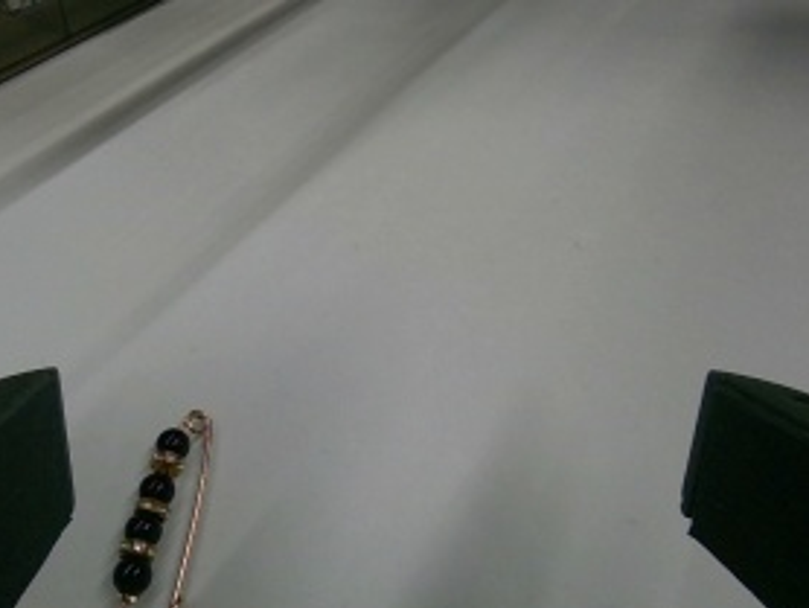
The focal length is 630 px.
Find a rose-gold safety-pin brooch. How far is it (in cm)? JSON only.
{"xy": [141, 530], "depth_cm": 12.9}
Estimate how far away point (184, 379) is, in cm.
15.9
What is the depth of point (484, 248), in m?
0.196
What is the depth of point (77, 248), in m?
0.184
